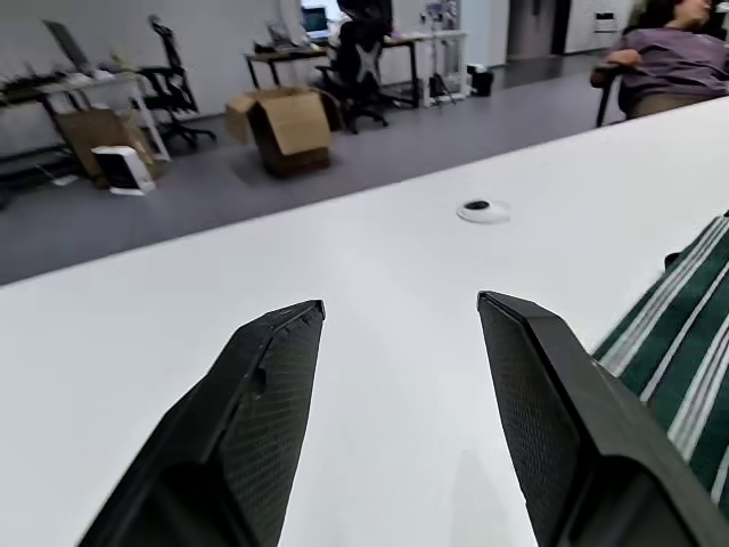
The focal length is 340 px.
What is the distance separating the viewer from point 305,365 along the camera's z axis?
0.286 ft

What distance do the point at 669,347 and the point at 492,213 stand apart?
0.756ft

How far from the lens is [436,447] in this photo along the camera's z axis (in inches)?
7.61

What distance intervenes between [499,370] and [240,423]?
0.197ft

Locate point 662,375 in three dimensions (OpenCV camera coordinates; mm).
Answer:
(170, 49, 205)

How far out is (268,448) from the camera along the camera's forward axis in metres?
0.065

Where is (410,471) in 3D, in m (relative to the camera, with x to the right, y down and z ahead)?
(0.018, 0.095, 0.184)

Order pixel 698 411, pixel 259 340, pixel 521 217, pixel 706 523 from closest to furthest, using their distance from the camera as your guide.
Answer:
pixel 706 523 < pixel 259 340 < pixel 698 411 < pixel 521 217

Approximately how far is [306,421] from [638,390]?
0.205 meters

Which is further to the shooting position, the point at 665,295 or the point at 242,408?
the point at 665,295

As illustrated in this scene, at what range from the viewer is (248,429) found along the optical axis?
58 millimetres

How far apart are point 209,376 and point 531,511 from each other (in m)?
0.066

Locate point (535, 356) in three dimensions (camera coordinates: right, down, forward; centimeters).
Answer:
(3.0, 1.2, 6.4)

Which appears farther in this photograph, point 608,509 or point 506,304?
point 506,304

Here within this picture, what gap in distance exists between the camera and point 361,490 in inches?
7.06

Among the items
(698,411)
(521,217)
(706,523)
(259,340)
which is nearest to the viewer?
(706,523)

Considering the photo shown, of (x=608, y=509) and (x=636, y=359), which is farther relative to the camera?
(x=636, y=359)

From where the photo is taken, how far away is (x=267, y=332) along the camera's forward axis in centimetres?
7.2

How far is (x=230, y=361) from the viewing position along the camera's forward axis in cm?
6.4

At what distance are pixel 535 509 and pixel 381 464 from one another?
5.40 inches

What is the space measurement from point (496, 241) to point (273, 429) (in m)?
0.338

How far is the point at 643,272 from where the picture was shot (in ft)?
0.942

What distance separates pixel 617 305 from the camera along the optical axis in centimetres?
26.0
